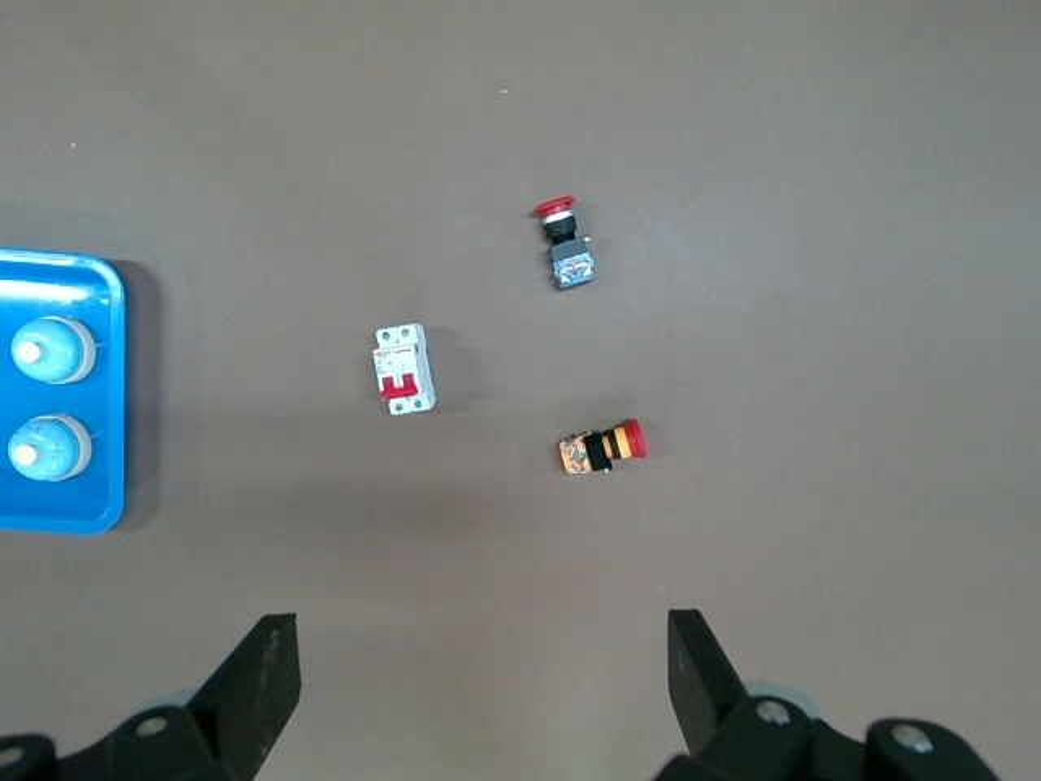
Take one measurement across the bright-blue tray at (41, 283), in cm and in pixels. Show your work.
True size ≈ 26.2 cm
Edges: (62, 254), (62, 532)
Size in the image = 532 - 254 = 278 px
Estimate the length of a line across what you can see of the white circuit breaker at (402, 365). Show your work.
True size ≈ 7.6 cm
Edges: (396, 327), (410, 412)
Size in the image = √((410 - 396)² + (412 - 327)²) = 86 px
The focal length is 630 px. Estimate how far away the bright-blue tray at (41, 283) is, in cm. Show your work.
Depth = focal length × true size / size in the image = 630 × 26.2 / 278 = 59.4 cm
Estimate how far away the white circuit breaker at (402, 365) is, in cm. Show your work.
Depth = focal length × true size / size in the image = 630 × 7.6 / 86 = 55.7 cm
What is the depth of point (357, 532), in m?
0.622
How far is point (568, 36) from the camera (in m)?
0.565
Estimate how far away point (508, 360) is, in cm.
59.9
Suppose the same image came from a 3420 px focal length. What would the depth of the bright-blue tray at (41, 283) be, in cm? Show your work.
Depth = focal length × true size / size in the image = 3420 × 26.2 / 278 = 322.3 cm
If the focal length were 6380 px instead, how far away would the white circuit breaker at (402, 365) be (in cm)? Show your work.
Depth = focal length × true size / size in the image = 6380 × 7.6 / 86 = 563.8 cm
